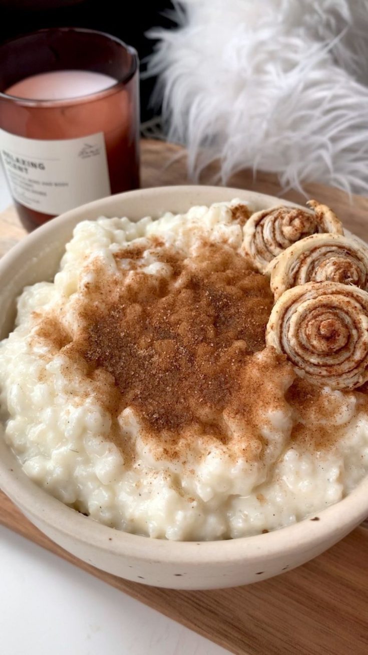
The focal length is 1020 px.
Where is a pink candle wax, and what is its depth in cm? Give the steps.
Location: (60, 84)
Opposite edges: (5, 91), (115, 80)
Span in pixels = sqrt((115 - 5)^2 + (91 - 80)^2) = 111 px
Real span ≈ 6.2 cm
Depth = focal length * real span / span in pixels = 1020 * 6.2 / 111 = 57.0 cm
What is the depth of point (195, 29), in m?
0.671
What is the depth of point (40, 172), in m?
0.543
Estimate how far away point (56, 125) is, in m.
0.533
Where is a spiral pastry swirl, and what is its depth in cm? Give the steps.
Location: (285, 229)
Opposite edges: (243, 245), (332, 212)
Span in pixels = sqrt((332 - 243)^2 + (245 - 212)^2) = 95 px
Real span ≈ 4.2 cm
Depth = focal length * real span / span in pixels = 1020 * 4.2 / 95 = 45.1 cm
